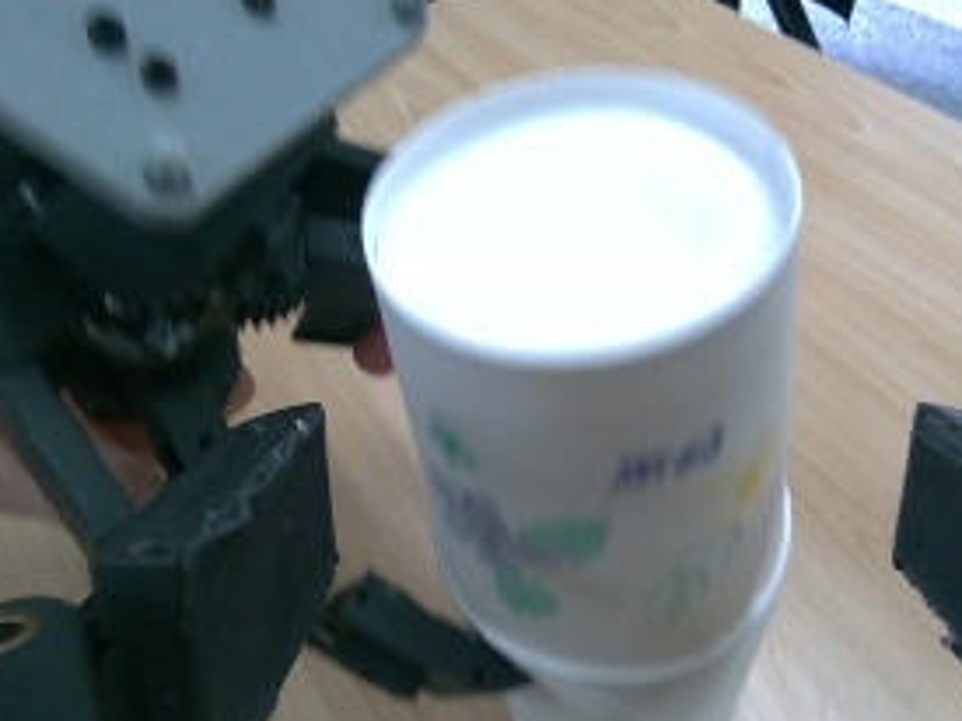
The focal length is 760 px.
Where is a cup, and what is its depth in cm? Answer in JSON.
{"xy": [582, 208], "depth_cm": 8.7}
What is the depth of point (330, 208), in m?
0.17
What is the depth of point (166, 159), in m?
0.08
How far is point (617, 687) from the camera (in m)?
0.13
